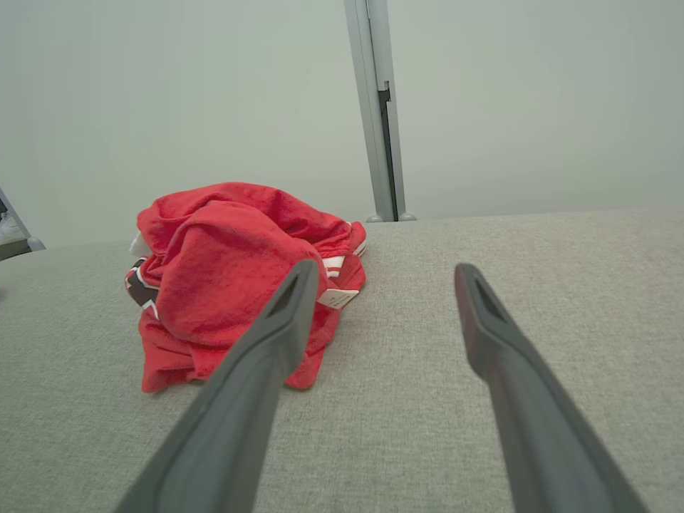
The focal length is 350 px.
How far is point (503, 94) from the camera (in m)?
0.576
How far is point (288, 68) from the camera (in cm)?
60.3
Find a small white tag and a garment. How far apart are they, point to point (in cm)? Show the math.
Small white tag: at (336, 296), depth ~ 23.9 cm
Garment: at (229, 232), depth ~ 19.2 cm
Difference across the image ~ 6.7 cm
Depth difference = 23.9 - 19.2 = 4.7 cm
Straight-line distance = sqrt(difference across the image**2 + depth difference**2) = sqrt(6.7**2 + 4.7**2) = 8.2 cm
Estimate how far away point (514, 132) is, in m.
0.604
